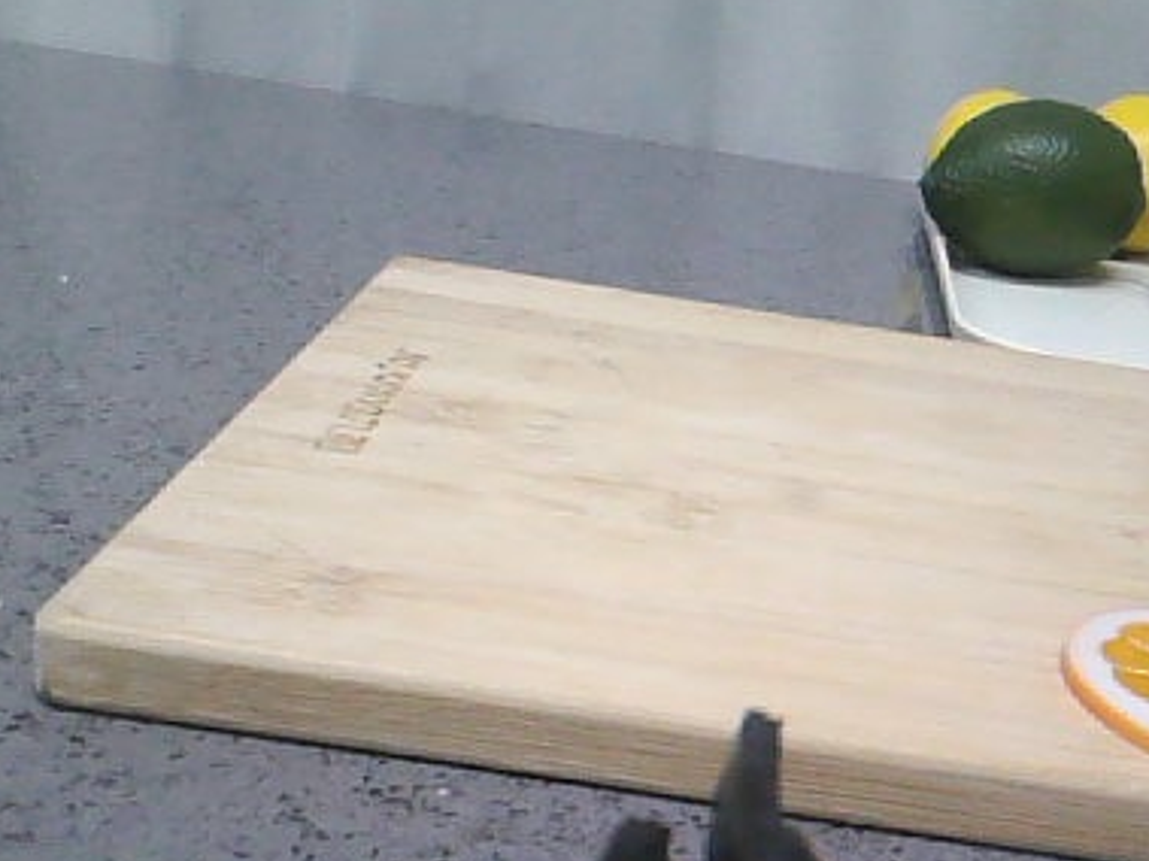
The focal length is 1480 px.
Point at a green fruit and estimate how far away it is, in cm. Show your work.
Pixel: (1032, 189)
Endpoints: (963, 128), (1115, 249)
Span in pixels = sqrt((1115 - 963)^2 + (249 - 128)^2) = 194 px
Real span ≈ 7.6 cm
Distance from the camera = focal length * real span / span in pixels = 1480 * 7.6 / 194 = 58.0 cm
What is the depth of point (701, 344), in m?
0.425
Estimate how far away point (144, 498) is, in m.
0.330
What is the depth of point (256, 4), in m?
0.743
